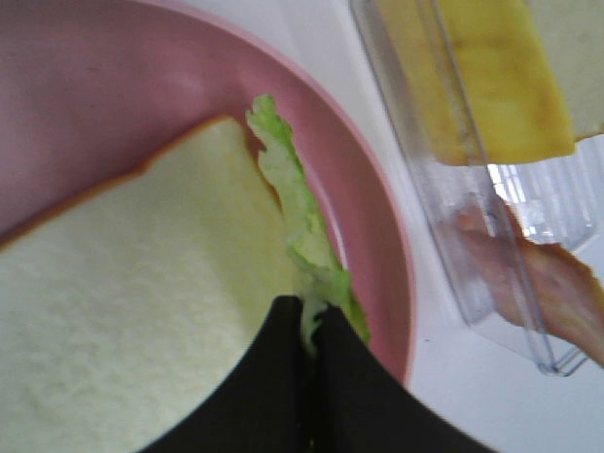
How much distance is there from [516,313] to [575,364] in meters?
0.03

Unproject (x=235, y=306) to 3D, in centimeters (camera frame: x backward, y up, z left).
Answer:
(-16.6, -2.7, 2.3)

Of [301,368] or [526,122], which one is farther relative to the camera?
[526,122]

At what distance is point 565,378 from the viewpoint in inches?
11.59

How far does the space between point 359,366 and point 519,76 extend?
0.392 feet

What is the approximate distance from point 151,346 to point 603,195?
0.927ft

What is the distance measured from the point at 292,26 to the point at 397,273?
11.1 centimetres

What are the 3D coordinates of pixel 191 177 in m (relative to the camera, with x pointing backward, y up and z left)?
(-0.157, 0.016, 0.036)

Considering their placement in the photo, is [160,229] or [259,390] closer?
[259,390]

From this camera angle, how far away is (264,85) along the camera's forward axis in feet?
0.56

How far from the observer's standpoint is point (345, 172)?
0.19 m

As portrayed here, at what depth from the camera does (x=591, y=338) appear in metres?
0.17

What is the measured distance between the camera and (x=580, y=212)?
11.47 inches

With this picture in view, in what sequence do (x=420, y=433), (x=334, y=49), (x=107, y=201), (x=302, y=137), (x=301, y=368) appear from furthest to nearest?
(x=334, y=49) → (x=302, y=137) → (x=107, y=201) → (x=301, y=368) → (x=420, y=433)

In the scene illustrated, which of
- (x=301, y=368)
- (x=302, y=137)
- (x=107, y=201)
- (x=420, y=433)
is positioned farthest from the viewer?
(x=302, y=137)

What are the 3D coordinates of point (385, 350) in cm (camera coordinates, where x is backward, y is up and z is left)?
(-20.3, -5.2, -3.5)

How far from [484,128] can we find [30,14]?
0.15 metres

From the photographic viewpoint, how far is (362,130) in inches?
8.54

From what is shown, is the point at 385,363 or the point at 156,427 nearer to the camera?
the point at 156,427

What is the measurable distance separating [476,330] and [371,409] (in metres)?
0.20

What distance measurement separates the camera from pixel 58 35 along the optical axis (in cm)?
14.5

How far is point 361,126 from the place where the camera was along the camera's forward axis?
21.7cm

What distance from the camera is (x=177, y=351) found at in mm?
158
